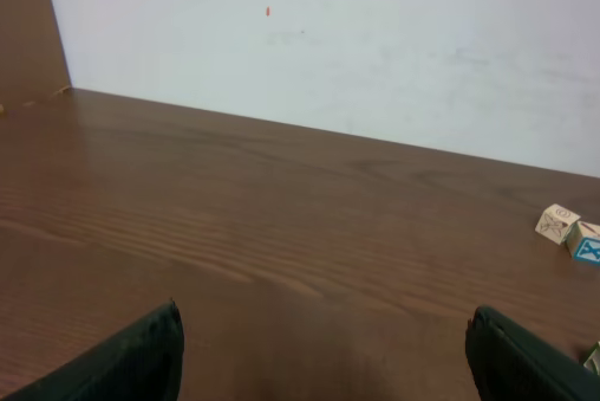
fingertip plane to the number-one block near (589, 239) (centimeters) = 25.9
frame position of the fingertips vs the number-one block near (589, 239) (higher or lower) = lower
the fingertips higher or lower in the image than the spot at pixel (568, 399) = higher
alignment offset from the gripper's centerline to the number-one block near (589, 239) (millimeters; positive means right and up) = [272, -144]
